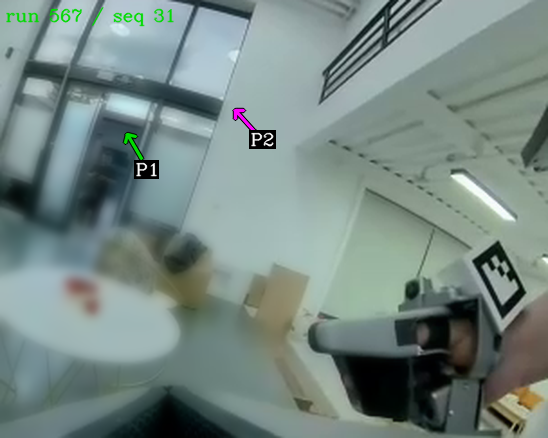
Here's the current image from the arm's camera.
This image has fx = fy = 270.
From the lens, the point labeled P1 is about three hundred seventy-four centimetres away.
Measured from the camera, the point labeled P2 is three hundred ninety-six centimetres away.
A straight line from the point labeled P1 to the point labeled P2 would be one hundred sixty-eight centimetres long.
